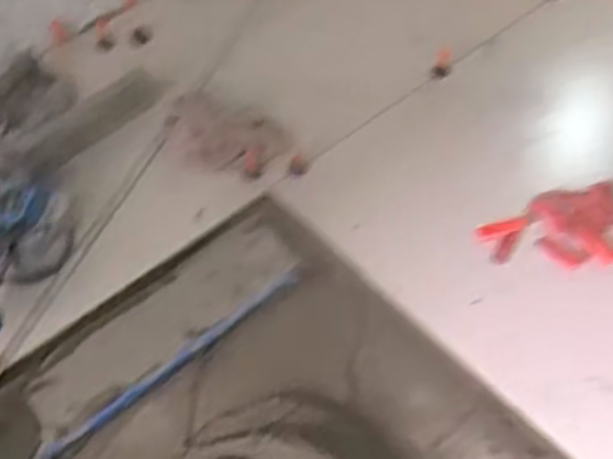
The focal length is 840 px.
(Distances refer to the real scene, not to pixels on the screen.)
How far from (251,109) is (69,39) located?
1.194 ft

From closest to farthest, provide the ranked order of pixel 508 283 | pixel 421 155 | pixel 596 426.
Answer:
1. pixel 596 426
2. pixel 508 283
3. pixel 421 155

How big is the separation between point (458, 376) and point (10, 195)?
25.58 inches

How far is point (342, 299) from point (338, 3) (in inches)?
21.86

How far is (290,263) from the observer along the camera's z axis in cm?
126.3

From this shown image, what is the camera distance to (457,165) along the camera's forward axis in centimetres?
134.6

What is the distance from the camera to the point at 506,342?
3.788 ft

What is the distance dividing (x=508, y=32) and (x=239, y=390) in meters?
0.80

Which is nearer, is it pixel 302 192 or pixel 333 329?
pixel 333 329

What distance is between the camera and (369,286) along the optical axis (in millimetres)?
1200

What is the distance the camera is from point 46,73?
133.9 cm

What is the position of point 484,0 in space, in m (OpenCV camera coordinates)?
(0.312, -0.402, 1.485)

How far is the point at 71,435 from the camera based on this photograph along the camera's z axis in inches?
44.31

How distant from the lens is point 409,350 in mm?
1145

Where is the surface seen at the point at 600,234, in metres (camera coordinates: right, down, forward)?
(0.423, 0.007, 1.222)

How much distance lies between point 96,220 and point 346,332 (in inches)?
15.84

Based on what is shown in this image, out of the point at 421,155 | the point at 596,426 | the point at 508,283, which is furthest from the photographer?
the point at 421,155

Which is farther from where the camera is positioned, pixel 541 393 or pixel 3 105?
pixel 3 105

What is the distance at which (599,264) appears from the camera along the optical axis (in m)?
1.19

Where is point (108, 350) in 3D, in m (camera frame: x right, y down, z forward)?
(-0.280, 0.172, 1.186)

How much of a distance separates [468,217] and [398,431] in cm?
34.9

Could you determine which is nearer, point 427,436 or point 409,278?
point 427,436

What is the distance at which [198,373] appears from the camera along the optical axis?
1.18 meters
